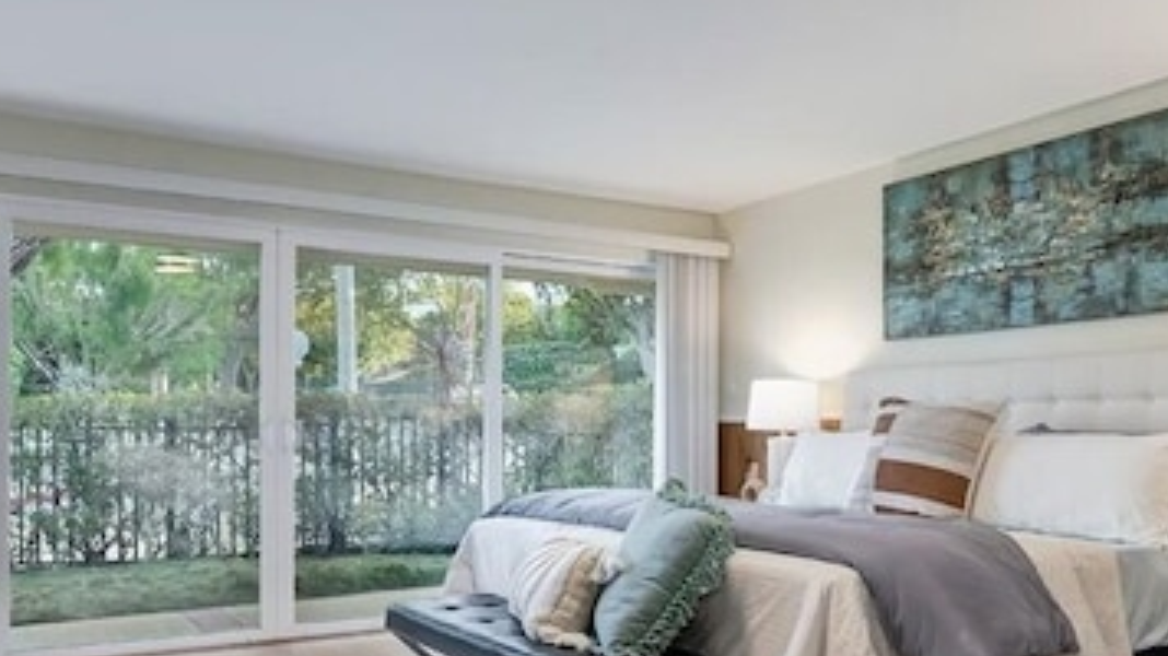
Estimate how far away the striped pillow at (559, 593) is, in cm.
269.8
